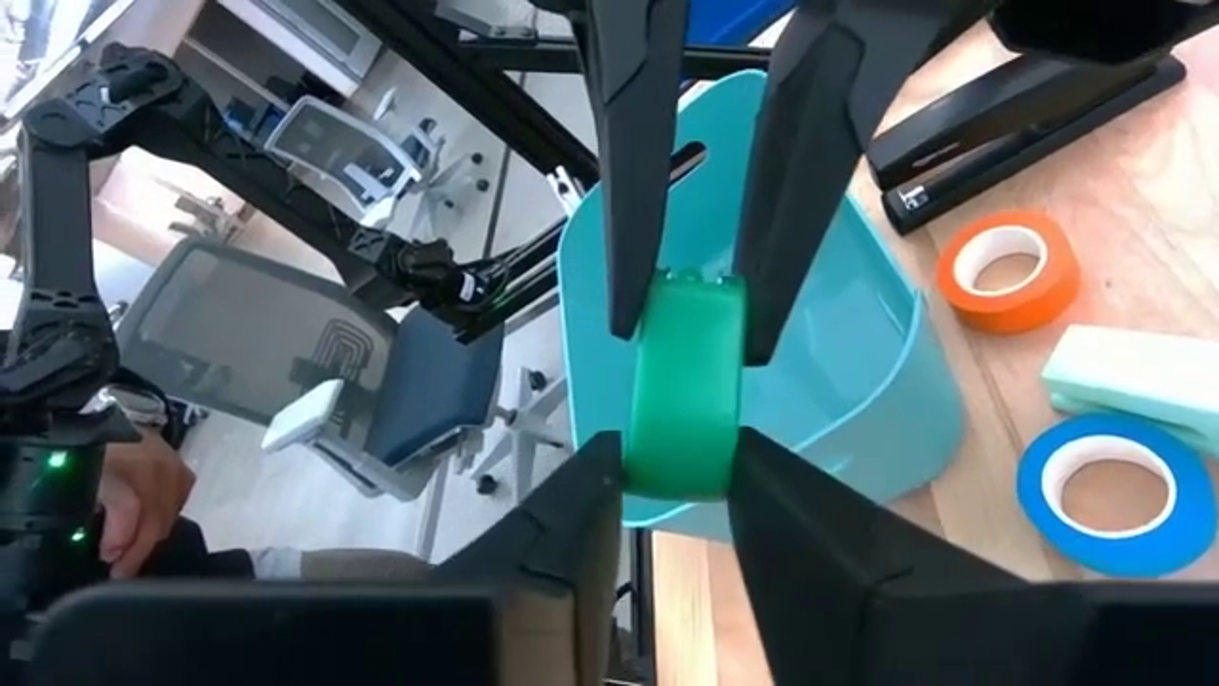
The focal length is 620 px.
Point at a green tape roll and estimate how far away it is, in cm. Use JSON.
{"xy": [680, 412], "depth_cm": 9.7}
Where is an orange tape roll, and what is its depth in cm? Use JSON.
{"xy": [1008, 267], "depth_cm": 33.8}
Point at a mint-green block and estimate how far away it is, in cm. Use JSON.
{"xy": [1134, 363], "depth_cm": 24.4}
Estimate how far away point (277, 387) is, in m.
1.479
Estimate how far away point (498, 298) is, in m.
0.718
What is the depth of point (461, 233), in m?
3.149
